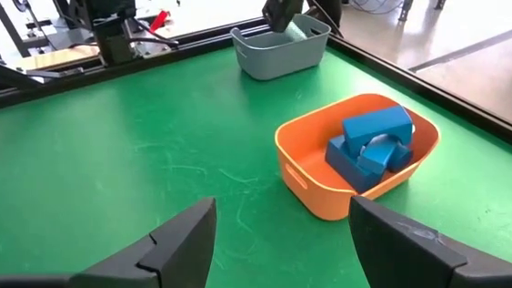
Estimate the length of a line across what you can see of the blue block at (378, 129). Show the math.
Actual span ≈ 6.1 cm
Edge pixels: (344, 136), (412, 123)
Span in pixels = √((412 − 344)² + (136 − 123)²) = 69 px
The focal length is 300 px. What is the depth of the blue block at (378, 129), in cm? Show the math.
Depth = focal length × actual span ÷ span in pixels = 300 × 6.1 ÷ 69 = 26.5 cm
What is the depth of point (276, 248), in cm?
26.6
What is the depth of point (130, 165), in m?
0.348
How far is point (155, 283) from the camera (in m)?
0.055
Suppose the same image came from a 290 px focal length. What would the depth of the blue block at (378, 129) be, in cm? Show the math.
Depth = focal length × actual span ÷ span in pixels = 290 × 6.1 ÷ 69 = 25.6 cm
